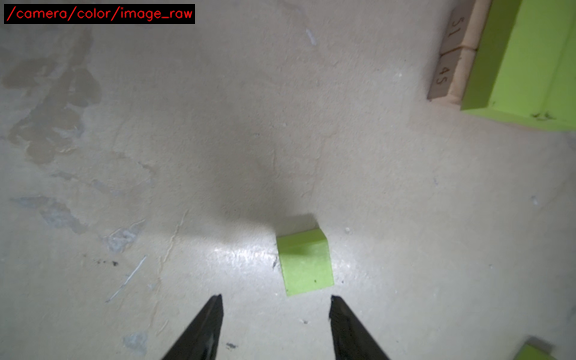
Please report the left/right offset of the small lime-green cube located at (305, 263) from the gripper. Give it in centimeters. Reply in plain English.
Approximately 1.8 cm right.
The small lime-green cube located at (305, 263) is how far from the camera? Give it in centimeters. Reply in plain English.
Roughly 12.0 cm from the viewpoint.
